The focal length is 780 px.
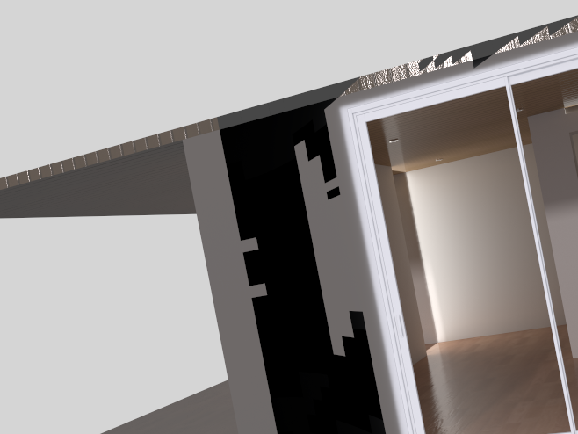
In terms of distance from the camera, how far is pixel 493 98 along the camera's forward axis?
6.96 metres

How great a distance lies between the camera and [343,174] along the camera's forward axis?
5.71 m

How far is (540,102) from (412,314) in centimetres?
387

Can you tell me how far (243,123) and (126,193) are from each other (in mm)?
3126

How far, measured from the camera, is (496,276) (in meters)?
11.5

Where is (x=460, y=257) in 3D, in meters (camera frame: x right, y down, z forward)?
(2.62, 0.62, 11.74)

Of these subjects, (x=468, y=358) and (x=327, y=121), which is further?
(x=468, y=358)

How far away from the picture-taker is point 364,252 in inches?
223

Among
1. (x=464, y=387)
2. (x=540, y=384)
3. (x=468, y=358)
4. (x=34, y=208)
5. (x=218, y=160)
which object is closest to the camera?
(x=218, y=160)

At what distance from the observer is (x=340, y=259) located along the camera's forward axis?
226 inches

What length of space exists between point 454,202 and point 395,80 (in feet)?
21.4

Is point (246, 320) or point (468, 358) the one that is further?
point (468, 358)

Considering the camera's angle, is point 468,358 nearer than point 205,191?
No

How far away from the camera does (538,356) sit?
8.86m

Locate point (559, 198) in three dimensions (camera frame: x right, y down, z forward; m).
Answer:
(2.94, -0.21, 8.34)

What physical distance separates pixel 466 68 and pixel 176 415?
6.27 meters

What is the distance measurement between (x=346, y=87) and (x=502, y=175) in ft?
21.0

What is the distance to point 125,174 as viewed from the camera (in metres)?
7.46

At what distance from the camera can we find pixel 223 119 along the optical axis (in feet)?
20.1

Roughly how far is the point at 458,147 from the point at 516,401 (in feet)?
13.9

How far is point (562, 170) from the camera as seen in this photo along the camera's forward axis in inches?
328

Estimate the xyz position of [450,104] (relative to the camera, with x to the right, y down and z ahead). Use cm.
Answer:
(143, -99, 688)

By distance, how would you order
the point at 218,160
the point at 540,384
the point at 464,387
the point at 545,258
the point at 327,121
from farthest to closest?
the point at 545,258 > the point at 464,387 > the point at 540,384 > the point at 218,160 > the point at 327,121
